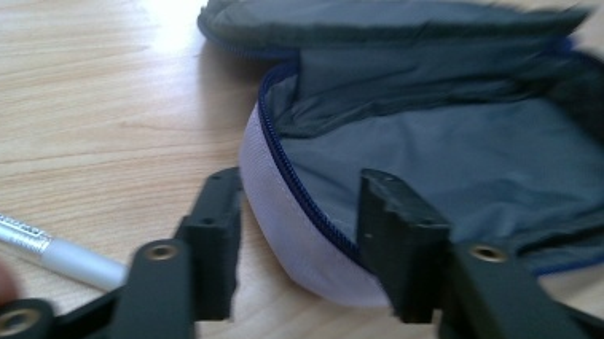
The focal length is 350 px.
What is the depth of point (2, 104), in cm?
16.7
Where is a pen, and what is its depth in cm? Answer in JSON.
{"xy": [24, 237], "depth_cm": 12.7}
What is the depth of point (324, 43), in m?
0.156
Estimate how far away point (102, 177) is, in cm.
15.5
